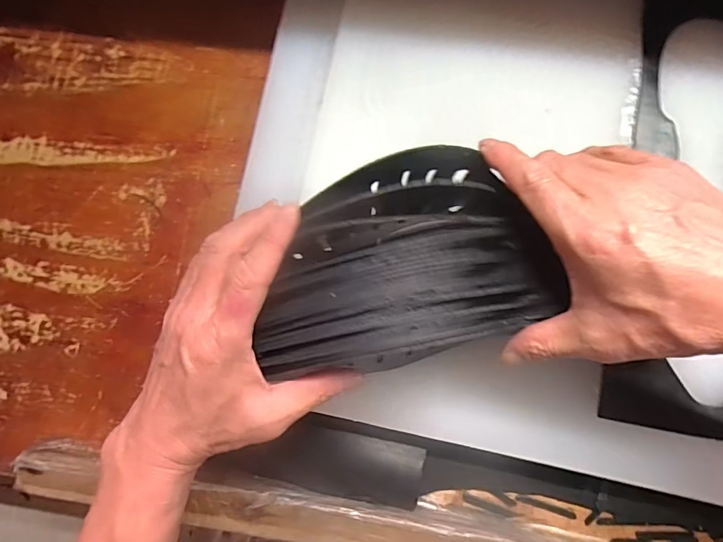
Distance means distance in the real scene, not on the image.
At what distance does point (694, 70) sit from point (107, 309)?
52.0 centimetres

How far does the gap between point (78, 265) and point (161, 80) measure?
7.23 inches

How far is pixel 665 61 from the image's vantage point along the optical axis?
351 millimetres

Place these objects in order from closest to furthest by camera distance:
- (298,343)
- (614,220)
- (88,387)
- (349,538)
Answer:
1. (614,220)
2. (298,343)
3. (349,538)
4. (88,387)

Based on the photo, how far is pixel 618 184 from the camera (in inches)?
8.72

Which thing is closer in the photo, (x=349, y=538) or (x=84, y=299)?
(x=349, y=538)

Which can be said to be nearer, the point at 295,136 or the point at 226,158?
the point at 295,136

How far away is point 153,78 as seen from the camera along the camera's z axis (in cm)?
41.2

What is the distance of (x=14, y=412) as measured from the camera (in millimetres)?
380

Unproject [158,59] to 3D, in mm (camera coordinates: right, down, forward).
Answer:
(-190, -197, 416)

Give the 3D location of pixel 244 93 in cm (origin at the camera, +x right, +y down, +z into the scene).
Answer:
(-10.6, -16.2, 40.6)

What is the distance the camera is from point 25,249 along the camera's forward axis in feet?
1.289

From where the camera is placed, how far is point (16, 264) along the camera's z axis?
0.393 m

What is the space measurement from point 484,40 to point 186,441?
36.9 cm

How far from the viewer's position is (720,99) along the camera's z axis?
347mm

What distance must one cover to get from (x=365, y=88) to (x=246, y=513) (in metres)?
0.346

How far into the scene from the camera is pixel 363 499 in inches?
13.87

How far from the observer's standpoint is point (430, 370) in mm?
328

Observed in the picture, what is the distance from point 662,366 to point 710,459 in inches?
3.82

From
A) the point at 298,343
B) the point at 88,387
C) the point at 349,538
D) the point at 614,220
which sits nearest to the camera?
the point at 614,220

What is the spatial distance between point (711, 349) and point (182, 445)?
0.893 feet

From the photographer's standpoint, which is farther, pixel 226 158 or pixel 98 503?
pixel 226 158

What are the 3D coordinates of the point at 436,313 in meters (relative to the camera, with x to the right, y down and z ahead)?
(0.040, 0.023, 0.239)
